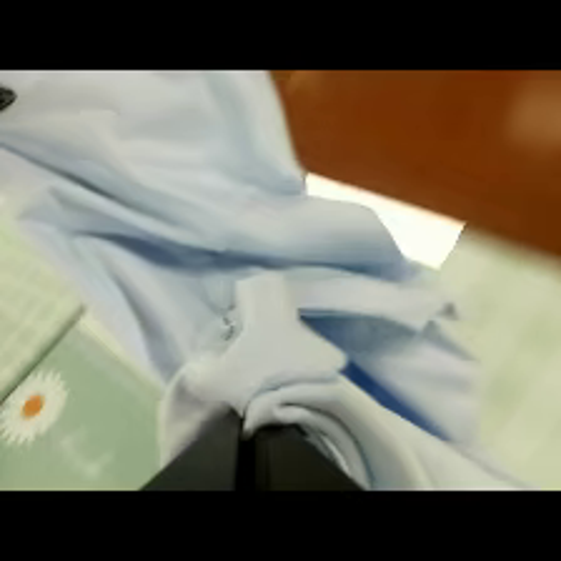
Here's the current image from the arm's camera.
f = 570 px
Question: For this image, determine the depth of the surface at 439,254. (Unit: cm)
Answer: It's 70.1 centimetres away.

